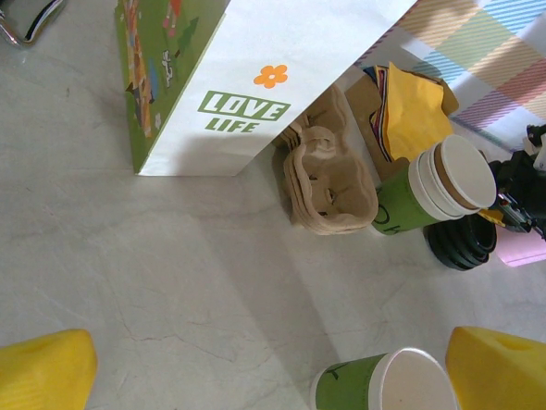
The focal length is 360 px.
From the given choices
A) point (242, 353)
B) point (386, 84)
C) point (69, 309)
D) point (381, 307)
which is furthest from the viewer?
point (386, 84)

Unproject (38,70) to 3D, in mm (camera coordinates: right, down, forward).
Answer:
(-224, -128, 341)

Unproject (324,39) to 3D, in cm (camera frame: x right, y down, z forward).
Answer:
(3.3, -10.7, 23.6)

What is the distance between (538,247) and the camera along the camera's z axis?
586mm

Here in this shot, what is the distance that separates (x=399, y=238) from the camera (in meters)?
0.518

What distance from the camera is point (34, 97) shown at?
330 mm

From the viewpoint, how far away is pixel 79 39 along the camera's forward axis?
37.7cm

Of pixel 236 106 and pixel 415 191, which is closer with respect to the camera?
pixel 236 106

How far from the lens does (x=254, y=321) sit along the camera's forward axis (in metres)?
0.358

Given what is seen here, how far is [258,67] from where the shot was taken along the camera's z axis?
0.247 m

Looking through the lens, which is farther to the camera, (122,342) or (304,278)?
(304,278)

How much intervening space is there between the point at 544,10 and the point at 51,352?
0.751 m

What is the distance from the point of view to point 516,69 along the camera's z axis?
0.667m

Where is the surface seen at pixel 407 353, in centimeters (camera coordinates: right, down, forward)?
(11.5, 12.6, 30.8)

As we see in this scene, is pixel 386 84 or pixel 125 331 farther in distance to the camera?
pixel 386 84

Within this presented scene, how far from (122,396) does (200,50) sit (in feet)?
0.860

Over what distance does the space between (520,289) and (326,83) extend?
576mm

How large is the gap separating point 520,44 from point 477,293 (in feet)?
1.396

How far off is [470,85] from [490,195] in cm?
40.0

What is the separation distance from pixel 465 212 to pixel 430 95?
0.314m

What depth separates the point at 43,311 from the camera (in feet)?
0.895

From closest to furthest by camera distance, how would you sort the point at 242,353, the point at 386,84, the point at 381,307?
the point at 242,353
the point at 381,307
the point at 386,84

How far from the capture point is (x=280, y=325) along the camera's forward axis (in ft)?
1.219
